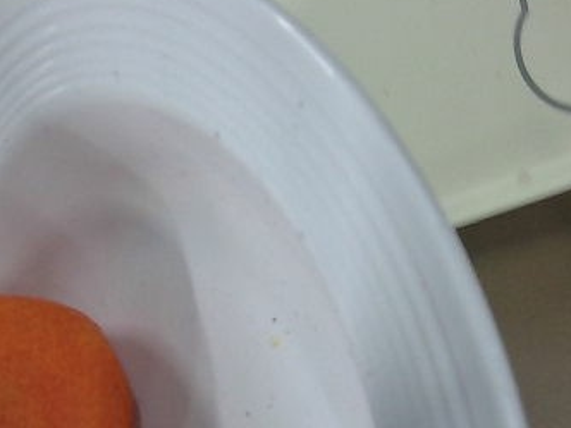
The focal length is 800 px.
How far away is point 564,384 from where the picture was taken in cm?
26.0

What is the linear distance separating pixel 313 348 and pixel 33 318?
0.09m

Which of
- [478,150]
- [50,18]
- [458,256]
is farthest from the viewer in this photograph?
[478,150]

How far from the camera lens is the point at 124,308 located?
0.21 meters

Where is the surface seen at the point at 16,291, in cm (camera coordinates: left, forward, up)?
(7.4, 22.6, -2.1)

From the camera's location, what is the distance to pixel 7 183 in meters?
0.21

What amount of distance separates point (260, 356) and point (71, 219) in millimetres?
63

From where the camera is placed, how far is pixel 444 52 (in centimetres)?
27.2

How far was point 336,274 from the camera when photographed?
140 millimetres

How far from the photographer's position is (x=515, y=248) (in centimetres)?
26.6

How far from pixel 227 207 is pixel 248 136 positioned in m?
0.03

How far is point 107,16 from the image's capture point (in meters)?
0.17

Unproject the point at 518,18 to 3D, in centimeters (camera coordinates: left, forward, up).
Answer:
(-7.5, 25.4, 6.3)

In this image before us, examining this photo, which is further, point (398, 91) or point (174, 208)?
point (398, 91)

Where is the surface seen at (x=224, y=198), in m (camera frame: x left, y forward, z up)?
(0.013, 0.171, 0.003)

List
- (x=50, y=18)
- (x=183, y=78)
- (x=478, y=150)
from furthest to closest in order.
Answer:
(x=478, y=150) > (x=50, y=18) > (x=183, y=78)

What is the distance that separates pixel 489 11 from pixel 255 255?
0.14 metres

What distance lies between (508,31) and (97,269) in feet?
0.49

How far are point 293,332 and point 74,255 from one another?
2.83 inches

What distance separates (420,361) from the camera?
0.13 metres

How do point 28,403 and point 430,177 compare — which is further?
point 430,177

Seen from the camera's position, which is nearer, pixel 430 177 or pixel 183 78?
pixel 183 78

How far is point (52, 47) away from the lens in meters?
0.18
